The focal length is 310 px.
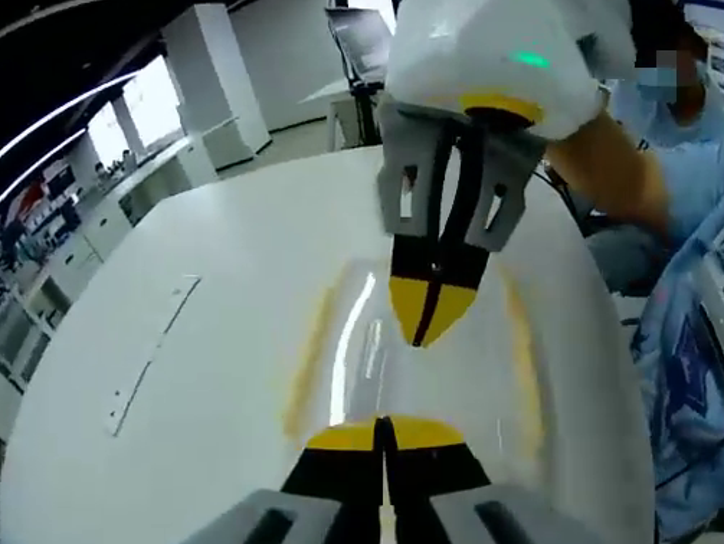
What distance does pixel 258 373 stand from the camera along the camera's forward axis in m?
0.286

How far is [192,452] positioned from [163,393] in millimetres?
100

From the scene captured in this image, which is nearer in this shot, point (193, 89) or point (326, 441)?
point (326, 441)

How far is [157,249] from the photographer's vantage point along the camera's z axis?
0.608 metres

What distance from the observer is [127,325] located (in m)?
0.415

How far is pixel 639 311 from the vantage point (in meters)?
0.353

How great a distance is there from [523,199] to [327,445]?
5.26 inches

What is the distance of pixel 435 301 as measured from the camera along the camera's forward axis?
0.153 meters

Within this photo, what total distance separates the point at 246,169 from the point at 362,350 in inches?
145.70

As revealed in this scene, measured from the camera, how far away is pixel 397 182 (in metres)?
0.135

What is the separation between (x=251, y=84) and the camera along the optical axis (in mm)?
3679

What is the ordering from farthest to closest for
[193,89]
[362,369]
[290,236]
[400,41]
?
1. [193,89]
2. [290,236]
3. [362,369]
4. [400,41]

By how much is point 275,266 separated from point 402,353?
23.1 cm

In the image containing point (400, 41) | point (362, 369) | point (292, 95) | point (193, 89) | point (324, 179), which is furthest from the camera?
point (292, 95)

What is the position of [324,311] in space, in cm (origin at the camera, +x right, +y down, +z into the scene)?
(-4.1, 4.3, 32.8)

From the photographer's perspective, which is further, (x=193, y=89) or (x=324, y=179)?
(x=193, y=89)

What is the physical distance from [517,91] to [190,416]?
0.361m

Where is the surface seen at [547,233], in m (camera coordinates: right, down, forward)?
(0.231, -0.048, 0.326)

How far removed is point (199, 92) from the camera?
3267 millimetres

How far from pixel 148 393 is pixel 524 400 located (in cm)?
41.6

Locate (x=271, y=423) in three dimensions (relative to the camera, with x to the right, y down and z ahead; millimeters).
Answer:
(-83, 135, 240)

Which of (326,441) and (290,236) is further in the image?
(290,236)

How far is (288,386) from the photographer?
0.875 feet
